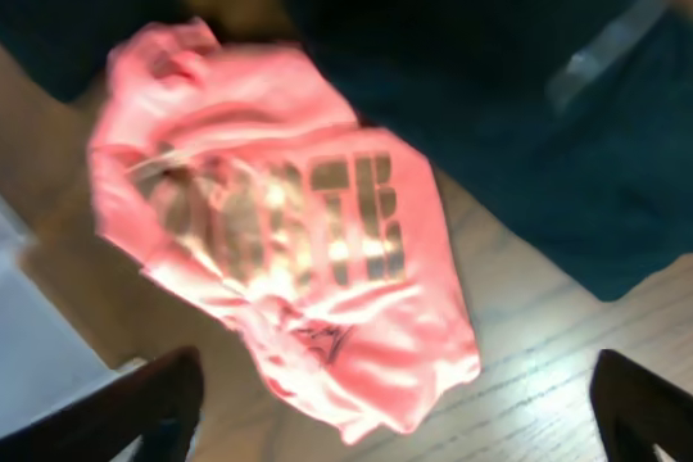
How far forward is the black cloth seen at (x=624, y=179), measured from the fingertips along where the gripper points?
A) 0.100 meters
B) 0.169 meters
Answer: A
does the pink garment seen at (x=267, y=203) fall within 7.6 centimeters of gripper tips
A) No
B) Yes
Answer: A
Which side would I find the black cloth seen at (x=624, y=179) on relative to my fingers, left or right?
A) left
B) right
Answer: B
